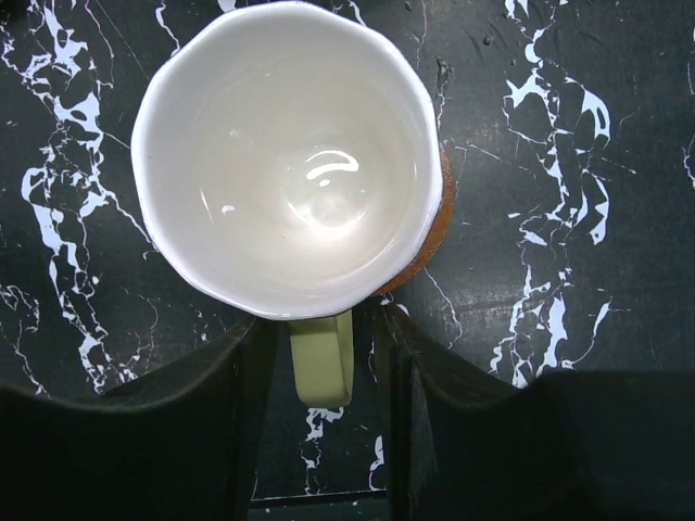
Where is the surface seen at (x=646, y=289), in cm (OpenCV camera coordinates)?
(15.8, 1.3, 22.3)

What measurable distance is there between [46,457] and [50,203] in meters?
0.261

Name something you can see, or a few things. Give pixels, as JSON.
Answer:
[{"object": "brown saucer", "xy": [434, 232]}]

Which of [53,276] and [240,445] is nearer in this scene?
[240,445]

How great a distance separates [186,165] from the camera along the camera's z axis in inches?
4.30

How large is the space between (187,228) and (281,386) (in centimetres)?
16.0

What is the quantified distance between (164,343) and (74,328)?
57mm

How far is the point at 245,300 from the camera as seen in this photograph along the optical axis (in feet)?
0.341

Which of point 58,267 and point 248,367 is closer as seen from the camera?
point 248,367

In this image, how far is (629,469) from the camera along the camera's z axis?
3.0 cm

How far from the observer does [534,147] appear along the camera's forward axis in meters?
0.221

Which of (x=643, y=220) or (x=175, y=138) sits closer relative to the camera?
(x=175, y=138)

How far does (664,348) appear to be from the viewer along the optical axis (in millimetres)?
225

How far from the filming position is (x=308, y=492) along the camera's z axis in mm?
252

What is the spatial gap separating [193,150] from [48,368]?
0.744 feet

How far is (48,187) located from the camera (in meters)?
0.246

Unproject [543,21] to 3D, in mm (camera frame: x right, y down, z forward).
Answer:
(99, -124, 215)

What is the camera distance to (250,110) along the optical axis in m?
0.111
